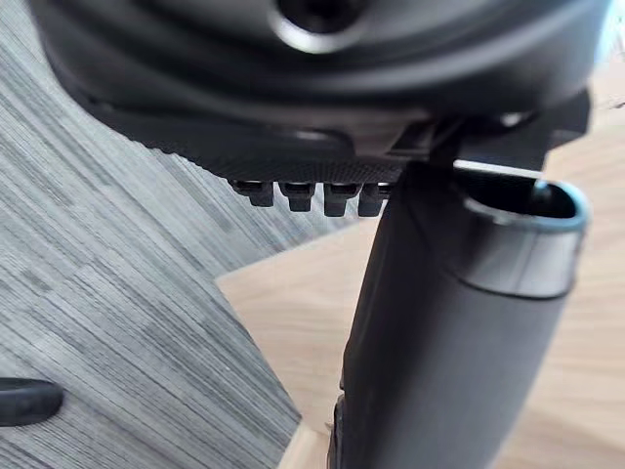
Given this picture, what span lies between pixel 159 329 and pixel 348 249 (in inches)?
18.29

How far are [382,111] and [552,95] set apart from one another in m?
0.03

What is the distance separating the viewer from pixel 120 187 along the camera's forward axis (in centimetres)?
58.4

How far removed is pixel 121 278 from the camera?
0.56 metres

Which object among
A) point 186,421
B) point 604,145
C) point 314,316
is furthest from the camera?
point 186,421

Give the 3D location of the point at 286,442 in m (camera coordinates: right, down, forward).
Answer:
(-0.092, 0.472, 0.713)

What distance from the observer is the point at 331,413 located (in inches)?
23.11

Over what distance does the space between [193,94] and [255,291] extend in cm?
51.2

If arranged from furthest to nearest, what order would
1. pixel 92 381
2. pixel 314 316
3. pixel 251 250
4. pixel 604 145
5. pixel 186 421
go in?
1. pixel 251 250
2. pixel 186 421
3. pixel 92 381
4. pixel 314 316
5. pixel 604 145

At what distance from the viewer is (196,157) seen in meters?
0.06

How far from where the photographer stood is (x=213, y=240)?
2.266 ft

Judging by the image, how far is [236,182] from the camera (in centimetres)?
9.8

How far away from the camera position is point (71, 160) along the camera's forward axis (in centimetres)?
53.9

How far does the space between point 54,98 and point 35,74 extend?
5.0 cm

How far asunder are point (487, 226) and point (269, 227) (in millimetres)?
785

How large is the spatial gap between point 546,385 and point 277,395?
1.991ft

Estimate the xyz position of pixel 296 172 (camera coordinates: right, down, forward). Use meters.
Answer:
(-0.007, -0.019, 0.072)

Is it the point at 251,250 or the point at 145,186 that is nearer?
the point at 145,186

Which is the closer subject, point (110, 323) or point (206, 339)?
point (110, 323)

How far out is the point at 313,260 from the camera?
0.38 metres

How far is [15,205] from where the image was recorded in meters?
0.47

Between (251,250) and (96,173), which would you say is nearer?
(96,173)

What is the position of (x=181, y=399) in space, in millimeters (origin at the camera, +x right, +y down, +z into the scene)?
(-288, 301, 585)
